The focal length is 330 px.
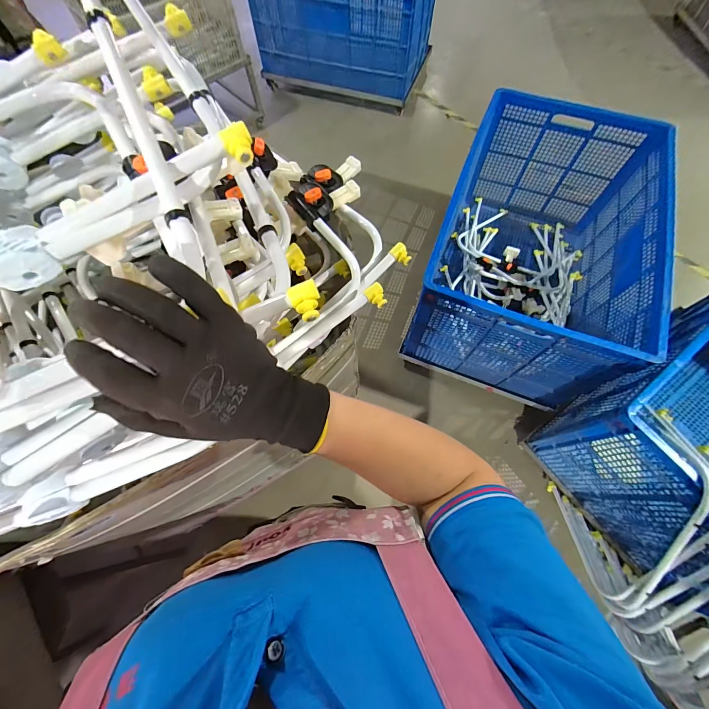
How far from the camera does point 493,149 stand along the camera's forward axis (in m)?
1.552

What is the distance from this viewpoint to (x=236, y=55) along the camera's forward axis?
1.874 meters

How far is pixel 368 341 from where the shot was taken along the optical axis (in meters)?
1.672

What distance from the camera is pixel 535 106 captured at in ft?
4.329

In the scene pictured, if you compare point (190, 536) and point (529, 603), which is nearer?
point (529, 603)

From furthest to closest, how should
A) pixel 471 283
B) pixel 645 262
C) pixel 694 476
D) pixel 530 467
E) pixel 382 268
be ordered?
1. pixel 471 283
2. pixel 530 467
3. pixel 645 262
4. pixel 694 476
5. pixel 382 268

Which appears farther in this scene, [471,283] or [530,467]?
[471,283]

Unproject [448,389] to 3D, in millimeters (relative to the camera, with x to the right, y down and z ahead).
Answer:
(439, 163, 1530)

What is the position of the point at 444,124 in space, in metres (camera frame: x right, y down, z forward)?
(0.616, -1.581, 2.242)

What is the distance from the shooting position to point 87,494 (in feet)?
1.014

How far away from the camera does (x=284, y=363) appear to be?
480 millimetres

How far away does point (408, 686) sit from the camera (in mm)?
163

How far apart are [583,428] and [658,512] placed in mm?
311

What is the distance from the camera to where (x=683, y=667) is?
77.1cm

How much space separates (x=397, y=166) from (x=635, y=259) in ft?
6.051

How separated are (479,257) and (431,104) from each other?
152.4 cm

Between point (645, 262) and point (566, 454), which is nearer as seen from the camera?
point (645, 262)

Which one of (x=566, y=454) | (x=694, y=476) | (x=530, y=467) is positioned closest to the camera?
(x=694, y=476)

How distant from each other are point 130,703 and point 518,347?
1.164 meters

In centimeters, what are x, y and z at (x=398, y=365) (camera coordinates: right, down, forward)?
(21.6, 5.7, 162.0)

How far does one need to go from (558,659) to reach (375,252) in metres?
0.536

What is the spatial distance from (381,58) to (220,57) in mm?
993

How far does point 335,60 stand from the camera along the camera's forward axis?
86.89 inches
